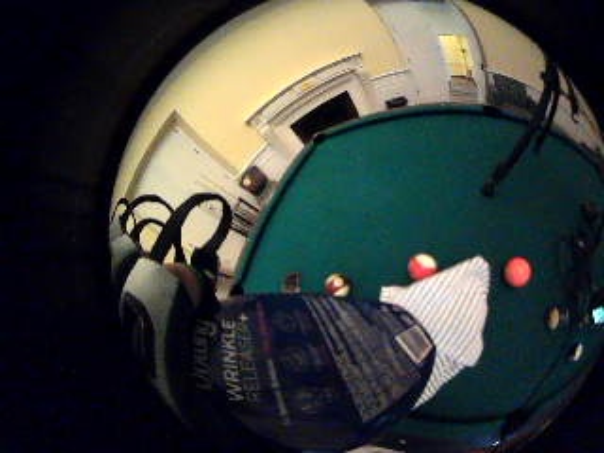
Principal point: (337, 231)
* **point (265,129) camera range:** 2.02 metres
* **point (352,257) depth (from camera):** 0.39 metres
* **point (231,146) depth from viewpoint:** 1.85 metres
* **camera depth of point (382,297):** 0.28 metres
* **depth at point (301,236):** 0.56 metres
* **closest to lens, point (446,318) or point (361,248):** point (446,318)
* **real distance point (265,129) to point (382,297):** 2.99 metres
